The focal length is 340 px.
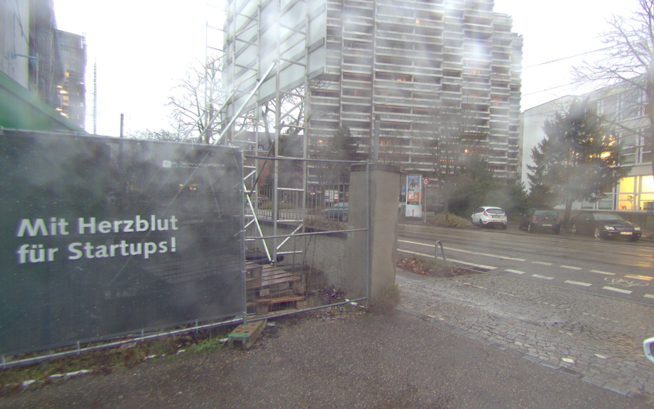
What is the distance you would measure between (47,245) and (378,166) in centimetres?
5930

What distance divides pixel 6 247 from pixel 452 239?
14.0 m

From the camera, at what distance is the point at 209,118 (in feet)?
21.8

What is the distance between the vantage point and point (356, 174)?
6166 centimetres

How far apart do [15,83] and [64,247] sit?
2.80 meters

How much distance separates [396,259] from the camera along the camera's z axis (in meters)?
9.39

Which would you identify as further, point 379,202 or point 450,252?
point 379,202

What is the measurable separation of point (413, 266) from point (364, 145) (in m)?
45.4

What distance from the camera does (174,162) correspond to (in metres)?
35.6

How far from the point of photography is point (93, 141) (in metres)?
7.96

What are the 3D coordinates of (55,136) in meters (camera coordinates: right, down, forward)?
(-4.37, -1.05, 5.52)

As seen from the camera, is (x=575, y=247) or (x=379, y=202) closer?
(x=575, y=247)

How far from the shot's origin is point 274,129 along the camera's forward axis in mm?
16527

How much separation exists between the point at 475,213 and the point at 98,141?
75.6ft

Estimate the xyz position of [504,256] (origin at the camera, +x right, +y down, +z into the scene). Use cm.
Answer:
(555, 156, 1058)

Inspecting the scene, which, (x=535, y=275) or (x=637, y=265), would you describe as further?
(x=637, y=265)

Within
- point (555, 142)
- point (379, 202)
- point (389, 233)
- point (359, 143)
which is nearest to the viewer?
point (389, 233)

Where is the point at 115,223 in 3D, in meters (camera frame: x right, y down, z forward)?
(-1.91, 0.17, 3.10)

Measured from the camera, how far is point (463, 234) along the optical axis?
16.0 meters

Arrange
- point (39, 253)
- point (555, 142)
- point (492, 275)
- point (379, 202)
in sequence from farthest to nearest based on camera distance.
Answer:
point (379, 202) → point (555, 142) → point (492, 275) → point (39, 253)

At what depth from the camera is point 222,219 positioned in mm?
9016

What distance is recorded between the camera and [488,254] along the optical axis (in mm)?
10816

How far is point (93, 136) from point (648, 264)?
48.2ft
